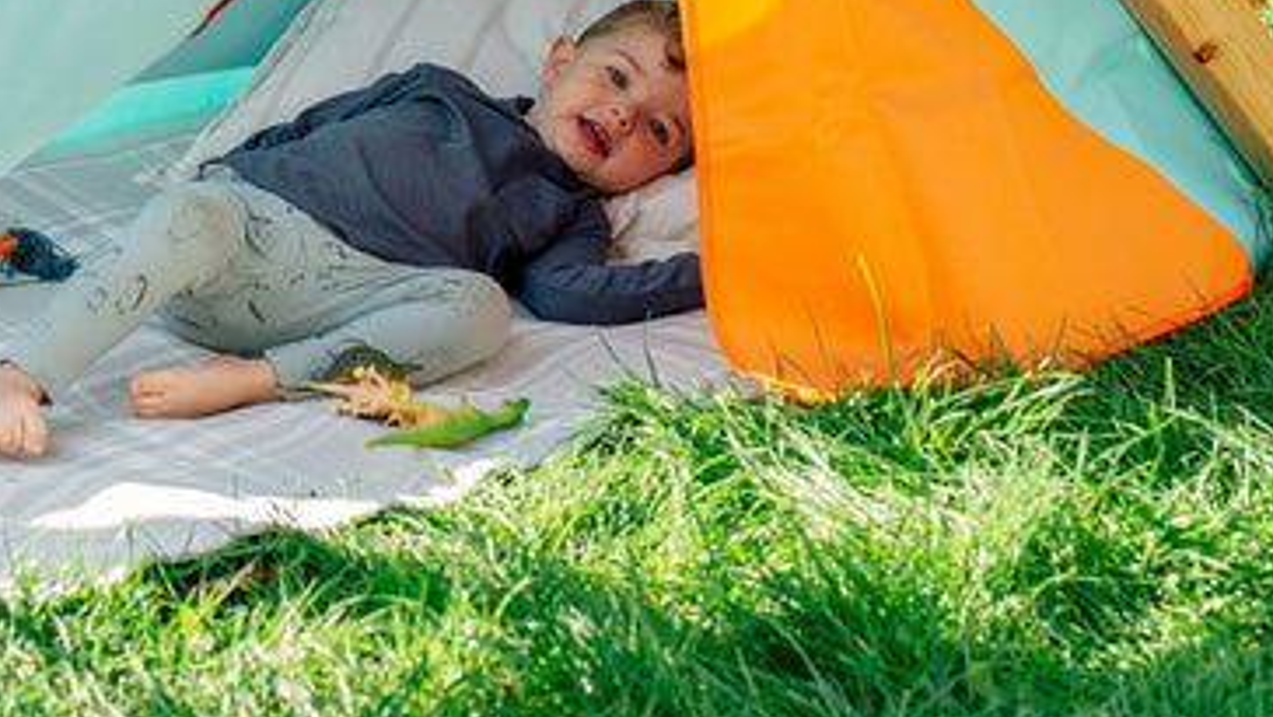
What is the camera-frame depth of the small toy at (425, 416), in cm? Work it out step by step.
Edge pixels: (316, 385), (515, 428)
True span across the line of sight ≈ 23.1 cm
Apparent span = √((515 − 316)² + (428 − 385)²) = 204 px
Focal length ≈ 2540 px
Depth = focal length × true span ÷ apparent span = 2540 × 23.1 ÷ 204 = 287.6 cm
